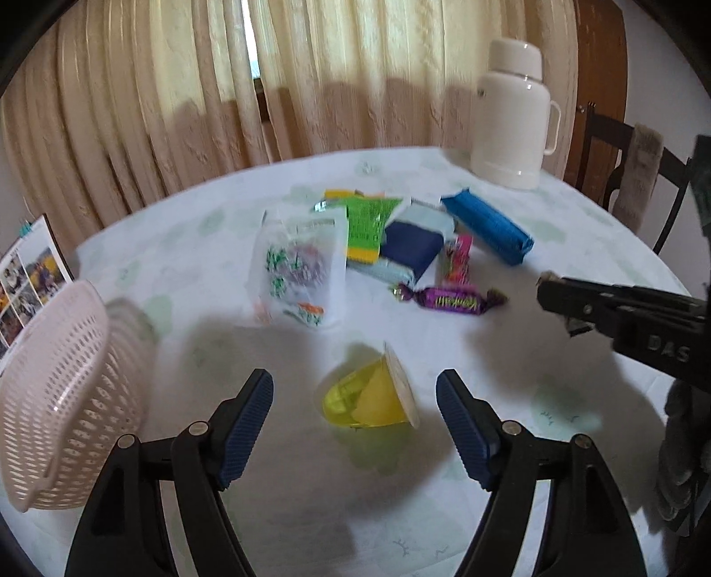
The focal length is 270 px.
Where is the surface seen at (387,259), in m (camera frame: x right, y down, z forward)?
(0.026, -0.033, 0.213)

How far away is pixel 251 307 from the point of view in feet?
0.677

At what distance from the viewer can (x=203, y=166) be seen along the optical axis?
71.7 cm

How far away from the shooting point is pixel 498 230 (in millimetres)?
214

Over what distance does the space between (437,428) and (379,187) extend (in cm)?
30.7

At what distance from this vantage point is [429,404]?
0.143 metres

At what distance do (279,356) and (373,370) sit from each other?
0.063m

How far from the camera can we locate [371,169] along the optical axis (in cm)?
38.8

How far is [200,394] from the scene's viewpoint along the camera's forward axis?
0.153 m

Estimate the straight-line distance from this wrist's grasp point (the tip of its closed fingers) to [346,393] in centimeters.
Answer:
2.8

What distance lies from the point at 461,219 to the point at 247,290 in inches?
8.16

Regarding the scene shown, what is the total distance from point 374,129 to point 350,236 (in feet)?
2.330

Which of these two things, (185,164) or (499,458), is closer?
(499,458)

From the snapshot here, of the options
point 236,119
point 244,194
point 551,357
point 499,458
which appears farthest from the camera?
point 236,119

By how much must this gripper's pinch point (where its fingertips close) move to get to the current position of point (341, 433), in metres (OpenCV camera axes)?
(-0.007, 0.036, 0.005)

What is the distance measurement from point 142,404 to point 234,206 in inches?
11.25

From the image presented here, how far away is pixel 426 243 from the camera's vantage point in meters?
0.224

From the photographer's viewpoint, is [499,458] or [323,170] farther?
[323,170]

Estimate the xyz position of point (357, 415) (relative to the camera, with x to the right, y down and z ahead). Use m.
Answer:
(0.002, 0.062, 0.141)

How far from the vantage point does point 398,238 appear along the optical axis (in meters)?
0.230

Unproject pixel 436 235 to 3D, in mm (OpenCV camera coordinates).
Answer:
(74, -59, 232)

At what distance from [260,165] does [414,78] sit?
58.8 cm

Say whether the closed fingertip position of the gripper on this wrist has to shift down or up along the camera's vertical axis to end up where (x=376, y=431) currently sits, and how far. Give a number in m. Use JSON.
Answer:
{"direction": "down", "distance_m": 0.035}

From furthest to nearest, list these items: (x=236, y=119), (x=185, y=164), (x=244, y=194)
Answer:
(x=185, y=164) > (x=236, y=119) > (x=244, y=194)

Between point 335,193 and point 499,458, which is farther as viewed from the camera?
point 335,193

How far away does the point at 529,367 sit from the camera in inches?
5.89

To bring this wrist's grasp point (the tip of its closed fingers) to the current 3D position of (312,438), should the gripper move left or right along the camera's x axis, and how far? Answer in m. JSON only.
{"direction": "left", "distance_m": 0.022}
